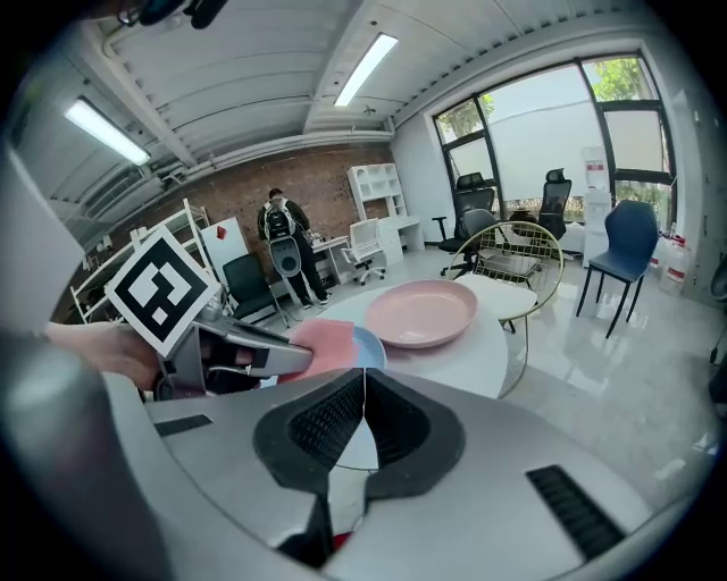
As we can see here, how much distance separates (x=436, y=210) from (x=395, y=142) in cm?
173.4

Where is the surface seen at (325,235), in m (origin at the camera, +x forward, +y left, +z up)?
(3.054, 0.742, 0.897)

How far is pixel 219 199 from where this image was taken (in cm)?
212.0

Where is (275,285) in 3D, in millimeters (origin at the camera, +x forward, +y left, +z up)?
(2763, 1552, -19)

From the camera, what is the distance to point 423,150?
2646mm

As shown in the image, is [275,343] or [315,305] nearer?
[275,343]

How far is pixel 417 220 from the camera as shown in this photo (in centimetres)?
311.1

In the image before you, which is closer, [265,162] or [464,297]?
[464,297]

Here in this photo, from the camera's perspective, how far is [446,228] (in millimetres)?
2971

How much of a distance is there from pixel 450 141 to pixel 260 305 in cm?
389.8

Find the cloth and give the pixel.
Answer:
(328, 340)

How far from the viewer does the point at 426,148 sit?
257.7 cm

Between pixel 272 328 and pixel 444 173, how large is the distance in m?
3.750

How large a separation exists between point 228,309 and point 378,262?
2522mm

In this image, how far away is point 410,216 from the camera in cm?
358.1

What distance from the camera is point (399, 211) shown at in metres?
3.402

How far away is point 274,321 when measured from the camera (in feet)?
7.038

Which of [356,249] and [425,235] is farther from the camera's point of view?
[425,235]
